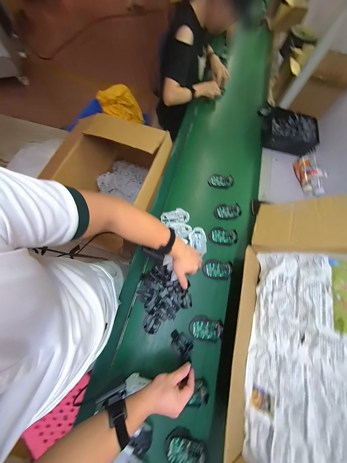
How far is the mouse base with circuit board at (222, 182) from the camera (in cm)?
69.7
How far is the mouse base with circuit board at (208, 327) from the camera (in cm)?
50.9
